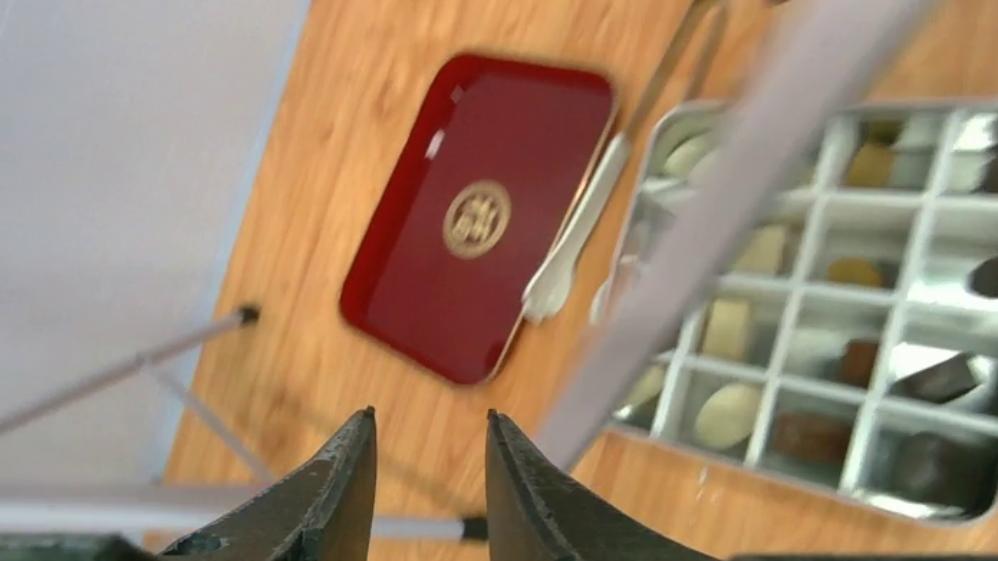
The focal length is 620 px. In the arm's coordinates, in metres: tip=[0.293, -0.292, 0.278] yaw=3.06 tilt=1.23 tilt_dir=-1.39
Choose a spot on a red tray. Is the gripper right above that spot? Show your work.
Red tray: pixel (507, 135)
Where the gripper would land: (700, 474)
Offset right in the picture ≈ -0.112 m
Offset up in the picture ≈ 0.255 m
Picture right, in the arm's axes = (cos(yaw), sin(yaw)) = (cos(3.06), sin(3.06)) = (-0.997, 0.082)
Picture up, in the arm's axes = (-sin(yaw), cos(yaw)) = (-0.082, -0.997)
Move = offset right · picture right + offset up · picture up = -0.112 · (-0.997, 0.082) + 0.255 · (-0.082, -0.997) = (0.091, -0.263) m
Target = tip + move = (0.293, -0.292) + (0.091, -0.263) = (0.384, -0.555) m
Distance to move = √(0.091² + (-0.263)²) = 0.278 m
Lined up (within 0.02 m)? 0.278 ≥ 0.02, so no
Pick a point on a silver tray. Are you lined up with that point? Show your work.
Silver tray: pixel (870, 251)
Where the gripper would land: (700, 474)
Offset right in the picture ≈ 0.097 m
Offset up in the picture ≈ 0.103 m
Picture right, in the arm's axes = (cos(yaw), sin(yaw)) = (cos(3.06), sin(3.06)) = (-0.997, 0.082)
Picture up, in the arm's axes = (-sin(yaw), cos(yaw)) = (-0.082, -0.997)
Move = offset right · picture right + offset up · picture up = 0.097 · (-0.997, 0.082) + 0.103 · (-0.082, -0.997) = (-0.105, -0.095) m
Target = tip + move = (0.293, -0.292) + (-0.105, -0.095) = (0.188, -0.387) m
Distance to move = √((-0.105)² + (-0.095)²) = 0.142 m
Lined up (within 0.02 m)? 0.142 ≥ 0.02, so no
